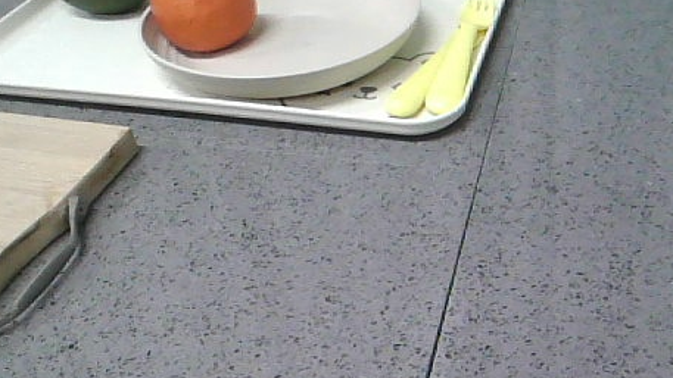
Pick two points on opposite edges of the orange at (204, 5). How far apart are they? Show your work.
True size ≈ 7.0 cm
Endpoints: (150, 5), (255, 5)
Size in pixels = 255 - 150 = 105 px
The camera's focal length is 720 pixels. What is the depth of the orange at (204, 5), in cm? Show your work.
Distance from the camera = focal length × true size / size in pixels = 720 × 7.0 / 105 = 48.0 cm
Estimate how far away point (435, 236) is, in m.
0.380
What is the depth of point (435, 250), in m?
0.373
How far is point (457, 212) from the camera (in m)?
0.393
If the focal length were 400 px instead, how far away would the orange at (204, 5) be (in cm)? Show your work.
Distance from the camera = focal length × true size / size in pixels = 400 × 7.0 / 105 = 26.7 cm
